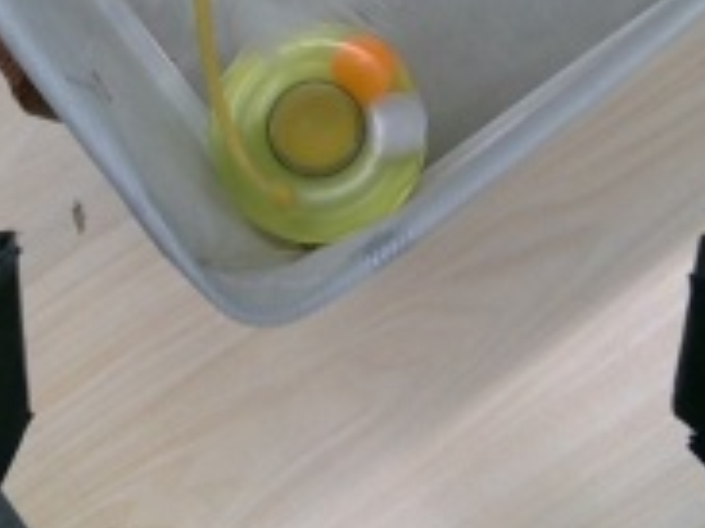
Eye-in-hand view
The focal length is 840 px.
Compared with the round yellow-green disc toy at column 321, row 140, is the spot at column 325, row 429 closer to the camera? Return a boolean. false
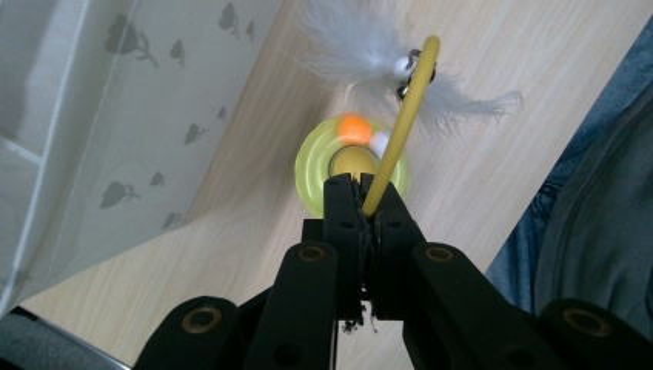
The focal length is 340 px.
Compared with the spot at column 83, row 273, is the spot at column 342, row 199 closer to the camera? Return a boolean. true
